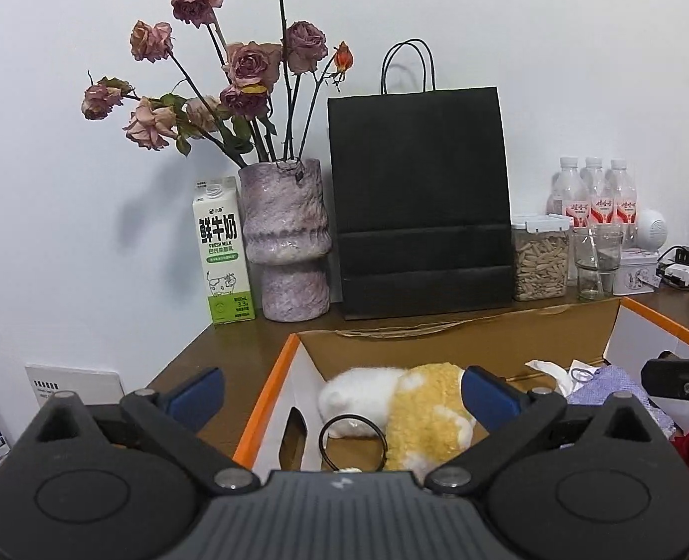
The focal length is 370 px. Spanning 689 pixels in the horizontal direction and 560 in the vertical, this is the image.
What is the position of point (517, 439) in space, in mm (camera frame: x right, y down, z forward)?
(39, 36, 71)

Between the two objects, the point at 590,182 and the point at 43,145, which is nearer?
the point at 590,182

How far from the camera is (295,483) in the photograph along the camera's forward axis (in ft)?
0.19

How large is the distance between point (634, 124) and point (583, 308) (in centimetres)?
54.7

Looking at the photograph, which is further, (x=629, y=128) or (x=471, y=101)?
(x=629, y=128)

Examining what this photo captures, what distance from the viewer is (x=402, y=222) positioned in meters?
0.52

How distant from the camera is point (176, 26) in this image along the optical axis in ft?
1.84

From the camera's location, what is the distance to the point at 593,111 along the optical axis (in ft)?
1.78

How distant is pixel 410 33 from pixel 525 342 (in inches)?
21.42

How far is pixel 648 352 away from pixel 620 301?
0.07m

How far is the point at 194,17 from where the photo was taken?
342 mm

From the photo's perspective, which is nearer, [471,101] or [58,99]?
[471,101]

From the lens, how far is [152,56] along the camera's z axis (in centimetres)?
40.9

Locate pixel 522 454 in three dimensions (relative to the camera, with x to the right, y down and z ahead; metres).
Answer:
(0.040, 0.039, 0.069)

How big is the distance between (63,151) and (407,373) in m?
0.87

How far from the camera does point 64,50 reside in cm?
57.4

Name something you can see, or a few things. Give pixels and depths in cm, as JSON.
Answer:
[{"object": "orange-rimmed cardboard box", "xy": [267, 393], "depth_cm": 22.4}]

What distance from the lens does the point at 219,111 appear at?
48.8cm
